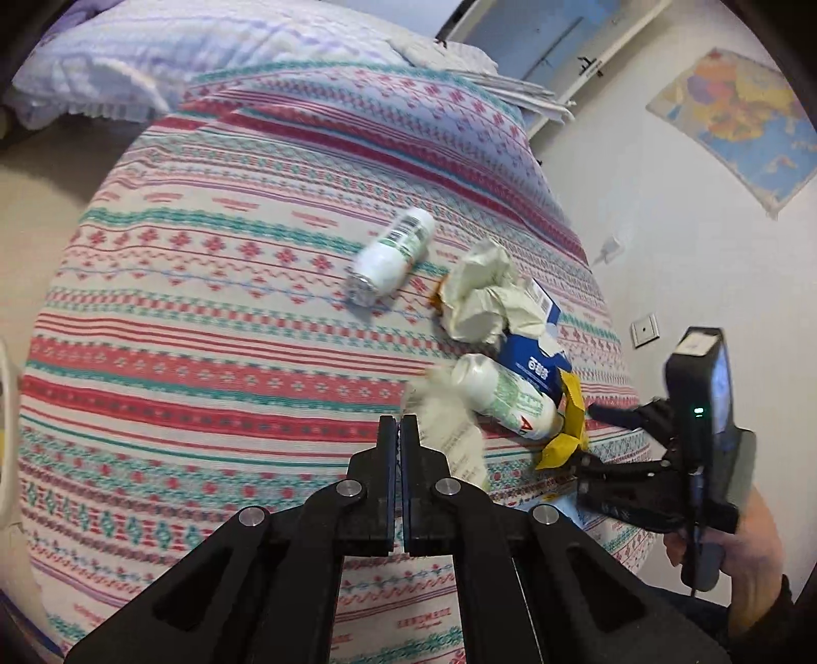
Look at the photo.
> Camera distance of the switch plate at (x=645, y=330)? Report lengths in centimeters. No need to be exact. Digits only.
71
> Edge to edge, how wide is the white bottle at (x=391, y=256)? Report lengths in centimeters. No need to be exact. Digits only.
4
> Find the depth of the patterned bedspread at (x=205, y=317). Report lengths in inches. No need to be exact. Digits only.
7
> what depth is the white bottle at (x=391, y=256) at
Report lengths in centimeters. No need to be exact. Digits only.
22
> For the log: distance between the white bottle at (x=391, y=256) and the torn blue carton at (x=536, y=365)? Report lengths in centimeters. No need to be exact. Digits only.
14
